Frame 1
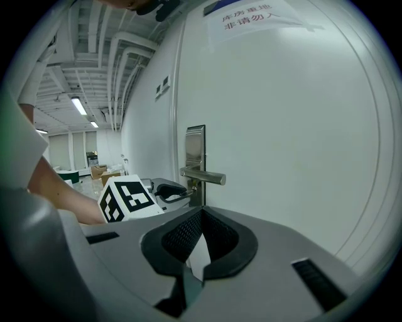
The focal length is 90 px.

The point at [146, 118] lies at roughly 30 inches from the camera.
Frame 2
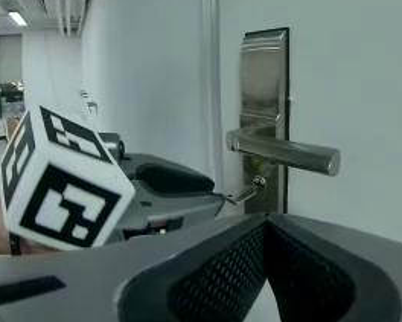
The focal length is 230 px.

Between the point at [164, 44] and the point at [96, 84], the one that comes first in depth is the point at [164, 44].
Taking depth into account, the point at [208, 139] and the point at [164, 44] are 14 inches apart.
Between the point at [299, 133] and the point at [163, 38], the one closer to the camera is the point at [299, 133].
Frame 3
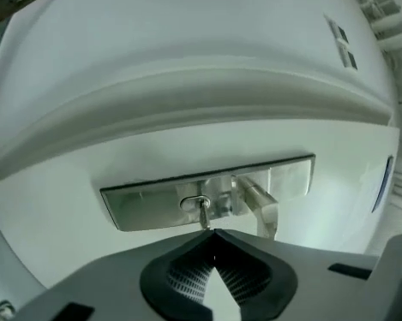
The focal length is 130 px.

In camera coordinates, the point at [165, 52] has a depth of 7 inches.
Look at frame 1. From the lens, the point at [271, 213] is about 7 inches away.
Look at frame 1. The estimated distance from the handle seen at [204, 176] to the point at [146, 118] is 35 inches.
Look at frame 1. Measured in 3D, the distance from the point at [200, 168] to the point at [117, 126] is 211 inches.
